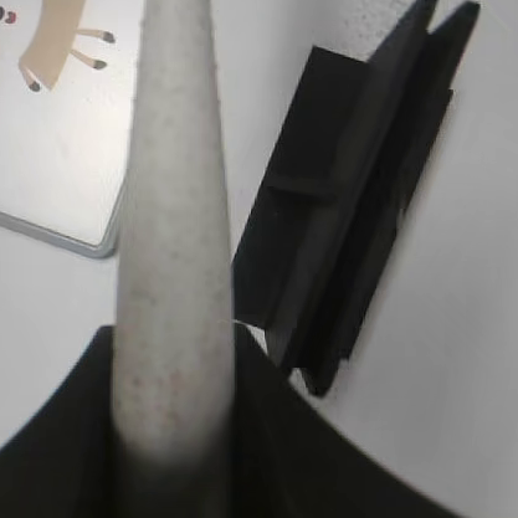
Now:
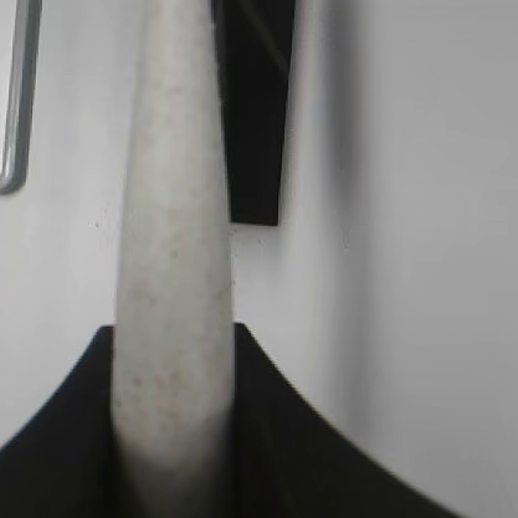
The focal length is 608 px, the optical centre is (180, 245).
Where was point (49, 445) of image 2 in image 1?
on the gripper
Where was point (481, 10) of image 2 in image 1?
out of view
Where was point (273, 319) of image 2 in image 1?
hidden
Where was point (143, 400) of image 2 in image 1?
moved
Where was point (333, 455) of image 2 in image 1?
on the gripper
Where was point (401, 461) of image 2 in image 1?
out of view
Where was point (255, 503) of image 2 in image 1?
on the gripper
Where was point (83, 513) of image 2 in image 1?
on the gripper
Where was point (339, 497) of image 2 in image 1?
on the gripper
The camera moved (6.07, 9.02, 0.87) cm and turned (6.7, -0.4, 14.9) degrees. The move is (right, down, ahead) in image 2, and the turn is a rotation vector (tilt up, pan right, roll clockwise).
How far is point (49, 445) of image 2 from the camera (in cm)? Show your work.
Match in image 1: it moves with the camera, so can't triangulate
Estimated depth: about 7.8 cm
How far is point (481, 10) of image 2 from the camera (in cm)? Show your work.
Match in image 1: out of view, so can't triangulate
Estimated depth: about 30.9 cm
